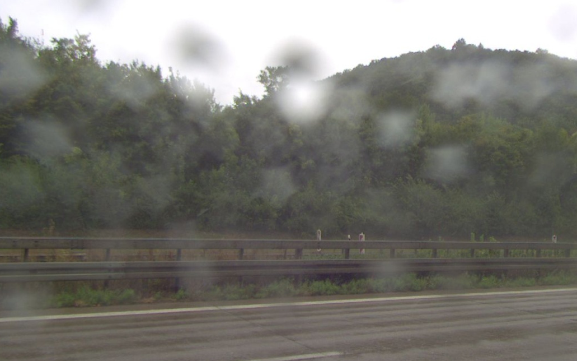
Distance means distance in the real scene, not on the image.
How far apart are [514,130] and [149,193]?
36491mm

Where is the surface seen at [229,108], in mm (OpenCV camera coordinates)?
(-4482, -5251, 42991)

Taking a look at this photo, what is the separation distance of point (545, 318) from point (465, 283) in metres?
4.79

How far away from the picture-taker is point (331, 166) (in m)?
45.9

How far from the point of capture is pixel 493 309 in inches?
372

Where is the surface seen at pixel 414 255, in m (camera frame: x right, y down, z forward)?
(3.23, 1.85, 13.87)

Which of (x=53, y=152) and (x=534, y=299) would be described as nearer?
(x=534, y=299)

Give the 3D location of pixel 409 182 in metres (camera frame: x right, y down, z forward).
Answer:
(9.83, 0.15, 44.16)

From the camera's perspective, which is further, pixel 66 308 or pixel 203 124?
pixel 203 124

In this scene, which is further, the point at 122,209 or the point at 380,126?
the point at 380,126

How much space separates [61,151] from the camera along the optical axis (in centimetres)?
3849

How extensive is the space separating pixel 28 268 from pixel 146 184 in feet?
86.1

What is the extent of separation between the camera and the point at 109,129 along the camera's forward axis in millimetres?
36558

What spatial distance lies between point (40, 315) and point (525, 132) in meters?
58.2

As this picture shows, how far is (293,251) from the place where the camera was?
40.5ft

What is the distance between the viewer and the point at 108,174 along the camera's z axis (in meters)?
35.6

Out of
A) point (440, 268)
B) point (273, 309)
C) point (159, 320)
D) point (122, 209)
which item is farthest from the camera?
point (122, 209)

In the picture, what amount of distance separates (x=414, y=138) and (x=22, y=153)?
3043 centimetres

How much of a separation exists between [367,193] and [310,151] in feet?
18.9

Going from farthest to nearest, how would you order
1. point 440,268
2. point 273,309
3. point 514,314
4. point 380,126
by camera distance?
point 380,126
point 440,268
point 273,309
point 514,314

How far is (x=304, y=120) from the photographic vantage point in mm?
43229

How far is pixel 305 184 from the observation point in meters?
42.5

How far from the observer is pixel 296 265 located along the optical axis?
11.8 meters
